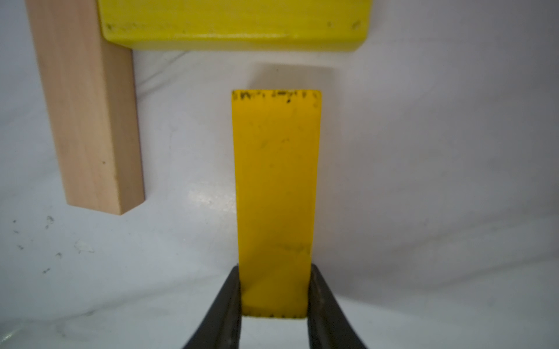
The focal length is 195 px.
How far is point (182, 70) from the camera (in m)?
0.081
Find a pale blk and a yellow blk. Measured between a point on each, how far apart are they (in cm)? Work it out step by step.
Pale blk: pixel (87, 115), depth ≈ 7.7 cm
Yellow blk: pixel (275, 187), depth ≈ 7.0 cm
Difference in the image plane ≈ 7.9 cm
Depth difference = 7.7 − 7.0 = 0.7 cm
Total distance = √(difference in the image plane² + depth difference²) = √(7.9² + 0.7²) = 7.9 cm
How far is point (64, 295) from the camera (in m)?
0.129
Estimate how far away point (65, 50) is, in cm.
7.3
